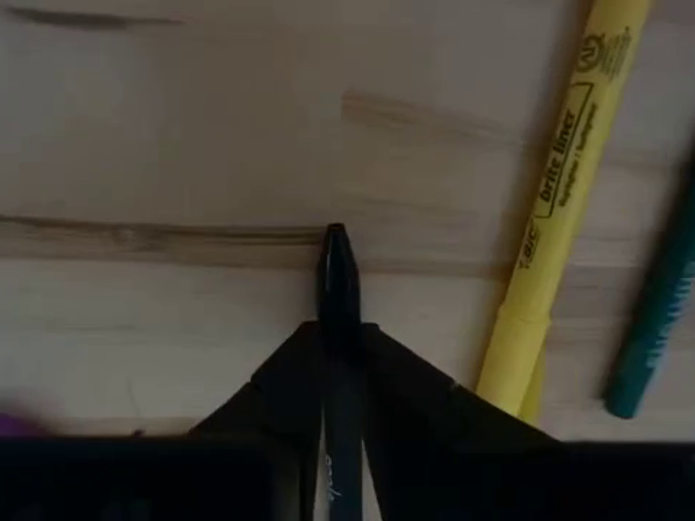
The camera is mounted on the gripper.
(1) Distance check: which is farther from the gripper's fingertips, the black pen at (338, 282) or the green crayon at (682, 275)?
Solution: The green crayon.
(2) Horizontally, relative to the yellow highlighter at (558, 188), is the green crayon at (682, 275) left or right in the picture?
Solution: Right.
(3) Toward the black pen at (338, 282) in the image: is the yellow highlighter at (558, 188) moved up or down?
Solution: Down.
